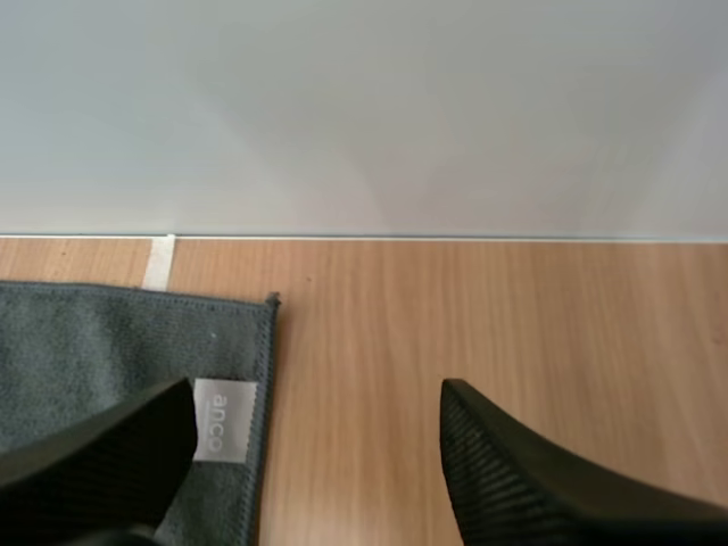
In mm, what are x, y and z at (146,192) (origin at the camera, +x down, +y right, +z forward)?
(-33, -87, 170)

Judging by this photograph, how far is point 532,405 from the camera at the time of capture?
171 mm

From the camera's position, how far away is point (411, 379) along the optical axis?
0.589 ft

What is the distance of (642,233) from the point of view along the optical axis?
183mm

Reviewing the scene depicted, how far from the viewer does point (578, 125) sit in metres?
0.124

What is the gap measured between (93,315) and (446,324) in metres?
0.160

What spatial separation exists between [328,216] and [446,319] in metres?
0.065

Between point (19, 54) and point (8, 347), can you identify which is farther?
point (8, 347)

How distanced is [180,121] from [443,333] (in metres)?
0.124

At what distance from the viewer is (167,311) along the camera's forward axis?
0.198 meters

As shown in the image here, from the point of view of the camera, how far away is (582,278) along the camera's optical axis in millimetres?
184

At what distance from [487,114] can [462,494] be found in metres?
0.096

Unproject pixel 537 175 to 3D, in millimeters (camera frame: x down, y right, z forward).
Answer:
(-34, 56, 147)

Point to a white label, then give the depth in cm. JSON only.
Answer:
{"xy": [222, 419], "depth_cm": 18.0}

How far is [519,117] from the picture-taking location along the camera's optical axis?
12.1 cm

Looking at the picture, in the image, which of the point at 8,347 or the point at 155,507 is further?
the point at 8,347

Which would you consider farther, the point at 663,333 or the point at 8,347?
the point at 8,347

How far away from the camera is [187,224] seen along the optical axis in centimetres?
19.9
